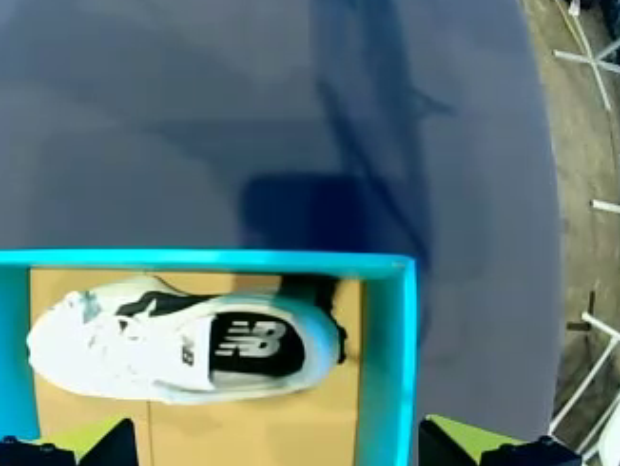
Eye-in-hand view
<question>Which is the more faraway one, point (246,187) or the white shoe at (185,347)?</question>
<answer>Point (246,187), by depth.</answer>
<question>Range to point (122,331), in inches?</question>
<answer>The depth is 11.2 in.</answer>
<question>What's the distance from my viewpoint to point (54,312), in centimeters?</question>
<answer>I'd say 29.4 cm.</answer>
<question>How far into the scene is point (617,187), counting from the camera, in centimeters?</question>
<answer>The depth is 125.7 cm.</answer>
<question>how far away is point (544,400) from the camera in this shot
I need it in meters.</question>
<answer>Somewhere near 0.381 m.</answer>
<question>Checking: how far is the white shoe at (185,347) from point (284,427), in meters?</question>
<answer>0.159 m or so.</answer>
